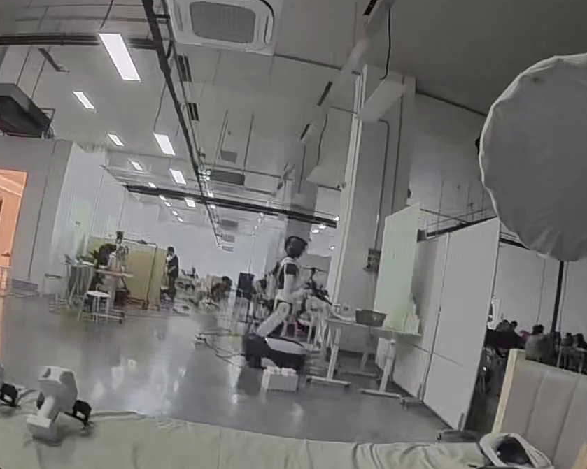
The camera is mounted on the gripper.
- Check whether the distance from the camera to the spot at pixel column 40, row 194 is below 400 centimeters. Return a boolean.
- False
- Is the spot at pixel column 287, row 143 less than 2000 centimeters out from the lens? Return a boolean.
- True
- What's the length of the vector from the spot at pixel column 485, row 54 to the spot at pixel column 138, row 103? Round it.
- 634 centimeters
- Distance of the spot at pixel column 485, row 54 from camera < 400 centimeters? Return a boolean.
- False
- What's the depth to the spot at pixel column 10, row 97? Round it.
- 523 centimeters
